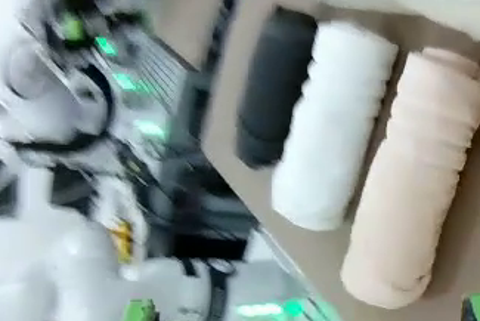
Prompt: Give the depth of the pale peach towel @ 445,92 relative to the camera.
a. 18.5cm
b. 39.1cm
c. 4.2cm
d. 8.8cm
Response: b. 39.1cm

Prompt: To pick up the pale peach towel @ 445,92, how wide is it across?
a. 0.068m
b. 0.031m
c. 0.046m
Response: a. 0.068m

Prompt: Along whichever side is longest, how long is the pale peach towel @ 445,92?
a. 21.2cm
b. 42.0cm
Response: a. 21.2cm

